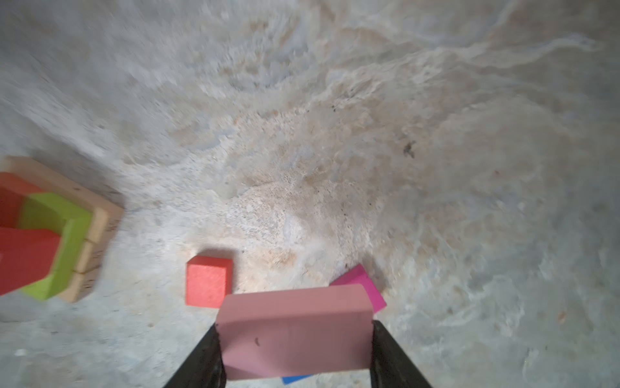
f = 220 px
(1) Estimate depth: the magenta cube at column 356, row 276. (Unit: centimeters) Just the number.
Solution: 15.3
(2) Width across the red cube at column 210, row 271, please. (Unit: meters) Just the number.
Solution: 0.031
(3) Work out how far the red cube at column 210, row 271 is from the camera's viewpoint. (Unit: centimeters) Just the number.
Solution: 15.3
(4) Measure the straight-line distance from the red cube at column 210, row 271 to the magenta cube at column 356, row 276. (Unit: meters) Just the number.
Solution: 0.103
